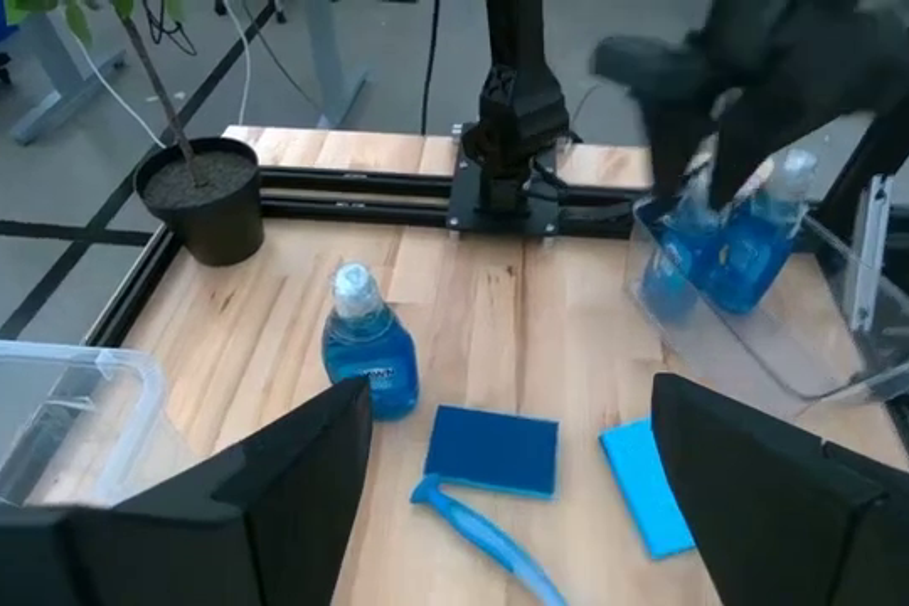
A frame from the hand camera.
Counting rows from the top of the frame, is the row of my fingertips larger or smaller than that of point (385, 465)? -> The row number is smaller for the fingertips.
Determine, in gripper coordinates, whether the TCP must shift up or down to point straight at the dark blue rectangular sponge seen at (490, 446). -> For pointing at the dark blue rectangular sponge seen at (490, 446), the required vertical shift in the gripper frame is down.
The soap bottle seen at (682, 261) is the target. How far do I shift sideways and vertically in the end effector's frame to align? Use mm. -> The alignment correction needed for the soap bottle seen at (682, 261) in the tool frame is 184 mm right and 74 mm down.
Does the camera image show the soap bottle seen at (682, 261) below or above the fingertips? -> In the camera image, the soap bottle seen at (682, 261) is above the fingertips.
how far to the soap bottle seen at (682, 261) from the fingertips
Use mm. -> The straight-line distance between the gripper tips and the soap bottle seen at (682, 261) is 430 mm.
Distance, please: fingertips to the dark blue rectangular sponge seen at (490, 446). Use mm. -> Straight-line range from the fingertips to the dark blue rectangular sponge seen at (490, 446): 354 mm.
